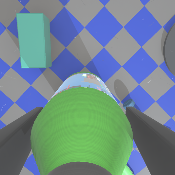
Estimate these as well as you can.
Is the block leftward or rightward of the gripper? Tell me briefly. Answer: left
Tell me the distance from the viewpoint to the block. Tell me briefly. Answer: Approximately 16 cm.
